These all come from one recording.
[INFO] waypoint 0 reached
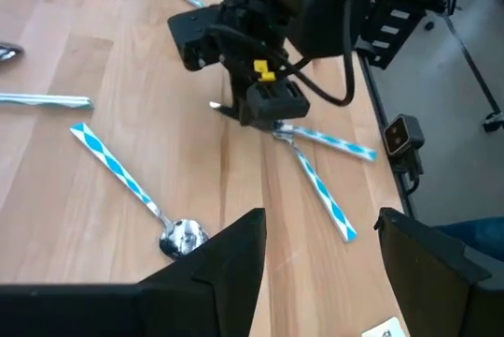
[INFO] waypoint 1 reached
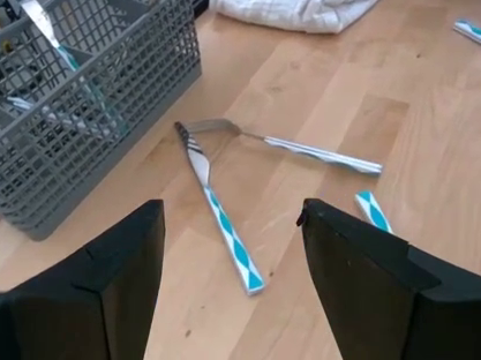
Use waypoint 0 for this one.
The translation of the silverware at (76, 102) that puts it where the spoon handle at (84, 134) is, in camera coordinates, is 1.8 cm right, 3.6 cm down and 1.3 cm back.
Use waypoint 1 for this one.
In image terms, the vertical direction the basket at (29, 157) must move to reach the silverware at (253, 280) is down.
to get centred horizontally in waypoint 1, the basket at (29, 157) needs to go right.
